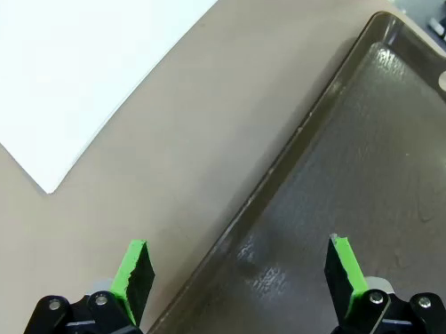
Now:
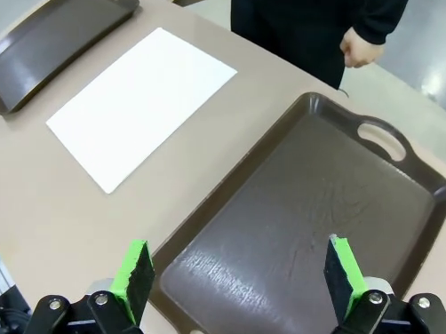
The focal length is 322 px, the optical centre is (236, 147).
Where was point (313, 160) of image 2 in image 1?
[391, 121]
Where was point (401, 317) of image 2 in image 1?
on the gripper
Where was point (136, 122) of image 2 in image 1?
[85, 50]
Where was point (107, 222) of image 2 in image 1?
[59, 248]
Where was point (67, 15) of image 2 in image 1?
out of view
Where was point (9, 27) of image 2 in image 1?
out of view
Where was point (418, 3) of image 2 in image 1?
out of view
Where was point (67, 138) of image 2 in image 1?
out of view
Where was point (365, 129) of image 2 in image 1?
out of view
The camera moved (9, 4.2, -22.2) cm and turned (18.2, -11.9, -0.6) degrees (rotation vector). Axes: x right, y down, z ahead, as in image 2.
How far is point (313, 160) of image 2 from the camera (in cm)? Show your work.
Match in image 1: (391, 121)
Lens distortion: too large to triangulate
Depth ≈ 46.1 cm
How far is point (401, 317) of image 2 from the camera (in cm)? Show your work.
Match in image 1: it moves with the camera, so can't triangulate
Depth ≈ 8.4 cm
